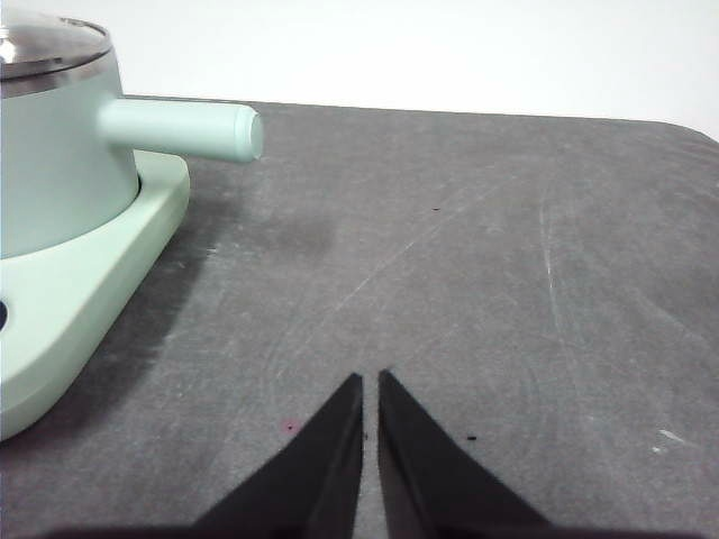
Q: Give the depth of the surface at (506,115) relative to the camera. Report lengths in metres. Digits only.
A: 0.699
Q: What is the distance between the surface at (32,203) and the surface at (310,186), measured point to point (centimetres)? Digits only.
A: 25.3
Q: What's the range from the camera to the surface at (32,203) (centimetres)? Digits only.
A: 25.8
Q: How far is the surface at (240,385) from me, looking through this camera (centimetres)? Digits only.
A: 27.3
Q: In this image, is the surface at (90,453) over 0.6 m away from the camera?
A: no
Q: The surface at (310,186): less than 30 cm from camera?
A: no
